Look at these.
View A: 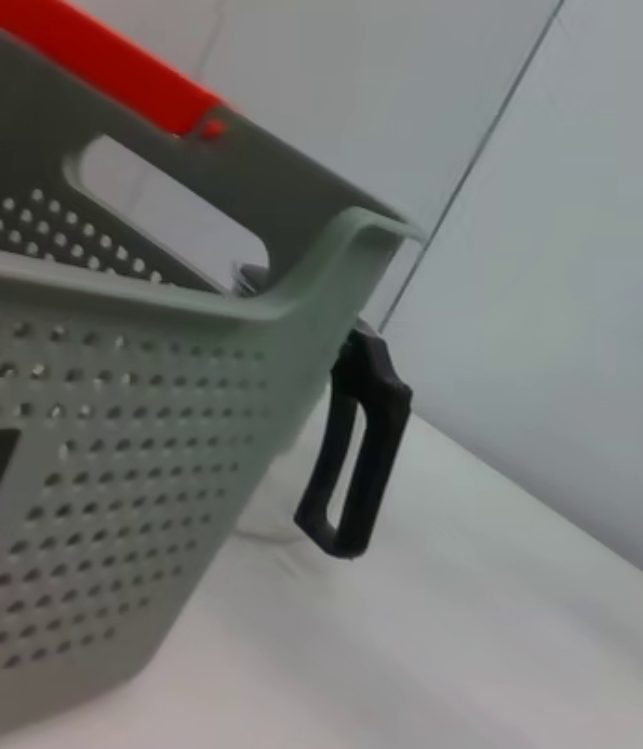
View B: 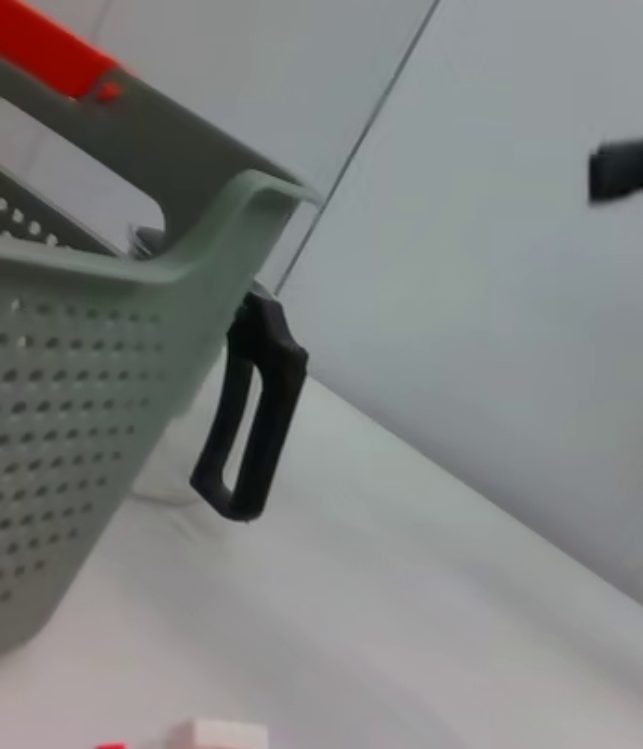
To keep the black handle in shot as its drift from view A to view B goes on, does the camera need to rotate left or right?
left
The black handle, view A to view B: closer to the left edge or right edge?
left edge
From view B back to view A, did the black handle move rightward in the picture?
yes
